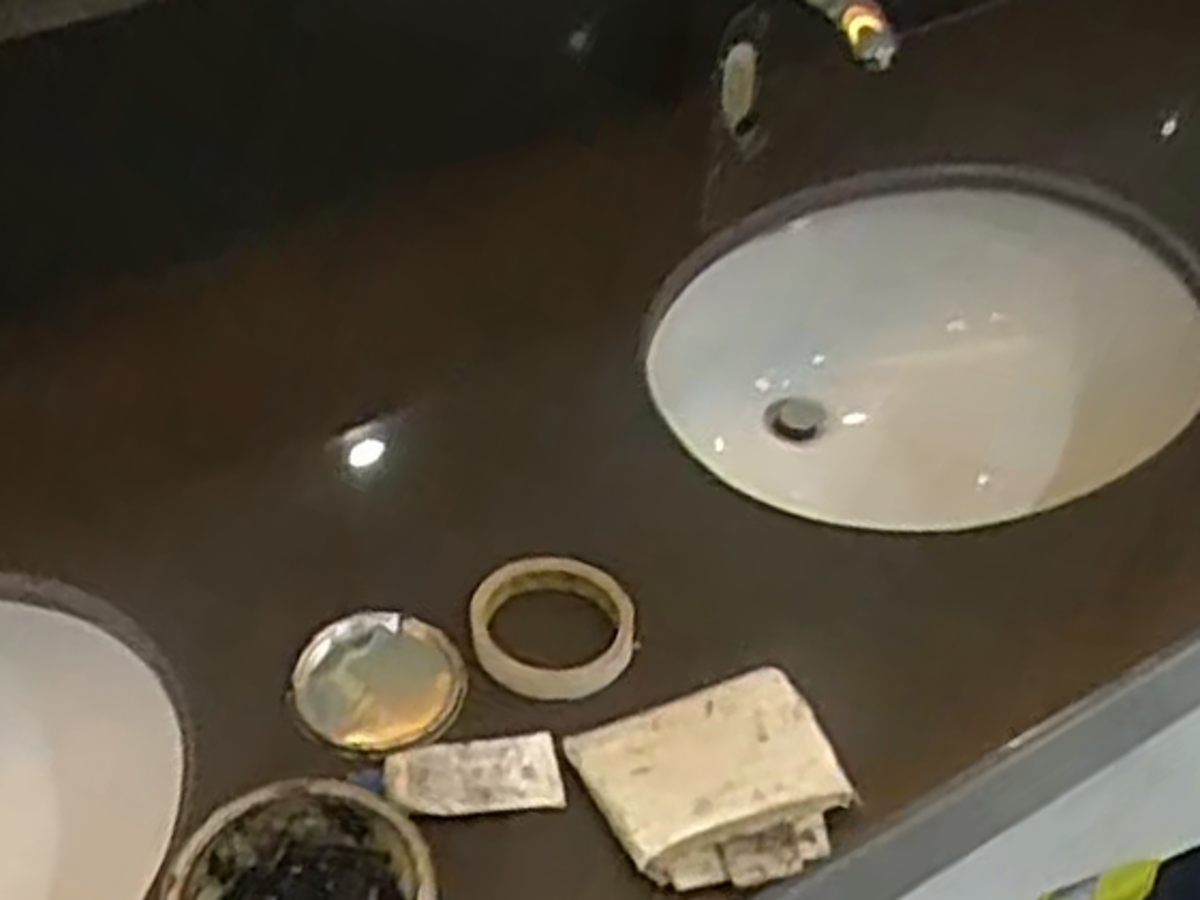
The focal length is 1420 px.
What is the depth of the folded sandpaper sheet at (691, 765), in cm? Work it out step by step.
Edges: (611, 832), (835, 750)
True size ≈ 12.6 cm
Size in the image = √((835 − 611)² + (832 − 750)²) = 239 px
Depth = focal length × true size / size in the image = 1420 × 12.6 / 239 = 74.9 cm
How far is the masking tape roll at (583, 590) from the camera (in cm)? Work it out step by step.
Edges: (469, 629), (636, 629)
True size ≈ 9.5 cm
Size in the image = 636 − 469 = 167 px
Depth = focal length × true size / size in the image = 1420 × 9.5 / 167 = 80.8 cm
